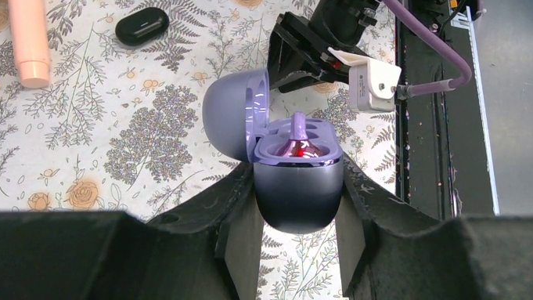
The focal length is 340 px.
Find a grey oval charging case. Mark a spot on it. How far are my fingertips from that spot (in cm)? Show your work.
Where the fingertips would meet: at (299, 158), depth ≈ 14.9 cm
Grey oval charging case: at (299, 182), depth ≈ 9.2 cm
Forward = object depth − fingertip depth = 9.2 − 14.9 = -5.7 cm
Right of the fingertips ≈ 0.1 cm
Down from the fingertips ≈ 0.0 cm
Distance = √(forward² + right² + down²) = √((-5.7)² + 0.1² + 0.0²) = 5.7 cm
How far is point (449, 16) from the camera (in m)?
0.56
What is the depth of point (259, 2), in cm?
49.7
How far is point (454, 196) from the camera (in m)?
0.43
